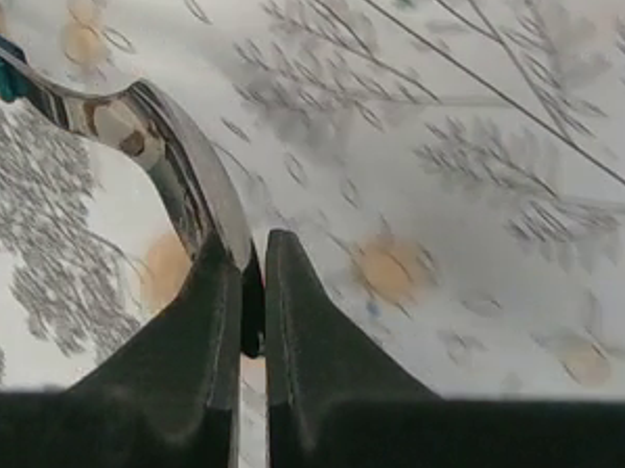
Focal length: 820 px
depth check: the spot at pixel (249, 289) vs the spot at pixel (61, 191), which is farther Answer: the spot at pixel (61, 191)
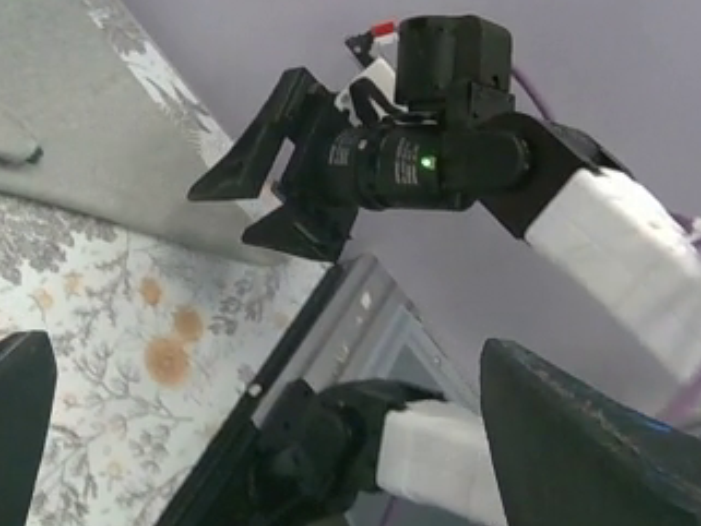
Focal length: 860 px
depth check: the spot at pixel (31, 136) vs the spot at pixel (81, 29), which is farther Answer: the spot at pixel (81, 29)
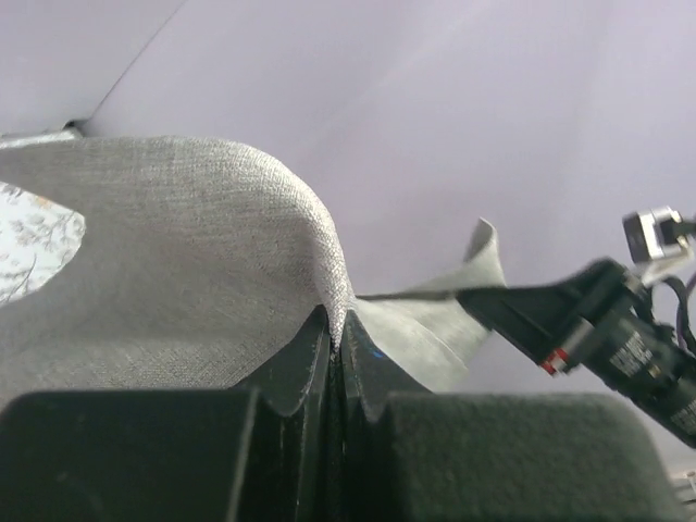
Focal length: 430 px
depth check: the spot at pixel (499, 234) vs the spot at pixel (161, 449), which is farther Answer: the spot at pixel (499, 234)
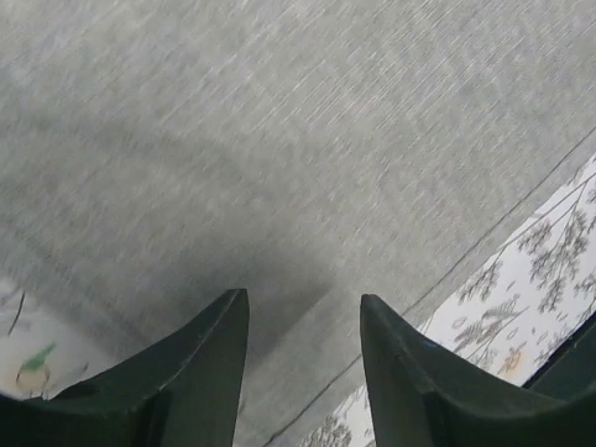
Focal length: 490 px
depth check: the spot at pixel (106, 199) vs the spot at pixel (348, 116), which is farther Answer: the spot at pixel (348, 116)
